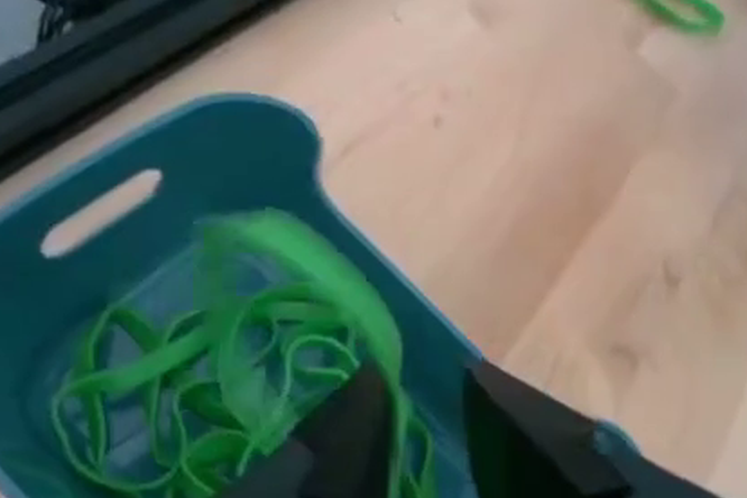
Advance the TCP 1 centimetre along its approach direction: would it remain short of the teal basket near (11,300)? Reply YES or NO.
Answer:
YES
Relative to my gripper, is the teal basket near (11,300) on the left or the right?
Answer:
Left
